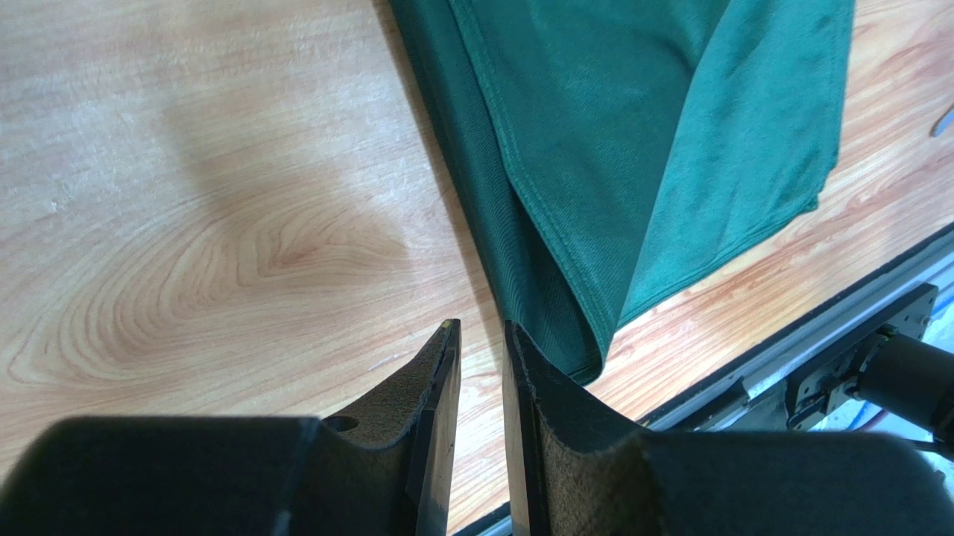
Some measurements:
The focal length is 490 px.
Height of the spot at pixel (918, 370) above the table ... 5.0 centimetres.
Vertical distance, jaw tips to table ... 4.5 centimetres.
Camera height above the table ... 15.9 centimetres.
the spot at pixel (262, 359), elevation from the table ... 0.0 centimetres.
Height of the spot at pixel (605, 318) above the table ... 1.9 centimetres.
